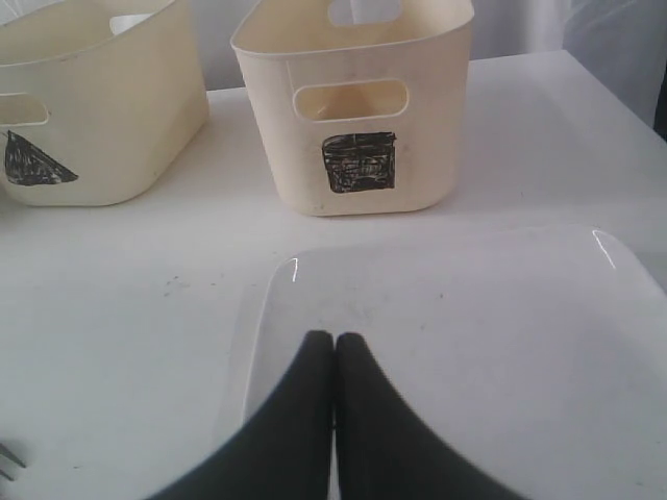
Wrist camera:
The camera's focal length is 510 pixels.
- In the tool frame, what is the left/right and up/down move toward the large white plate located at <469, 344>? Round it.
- right: 9 centimetres and down: 11 centimetres
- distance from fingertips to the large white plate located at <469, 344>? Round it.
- about 22 centimetres
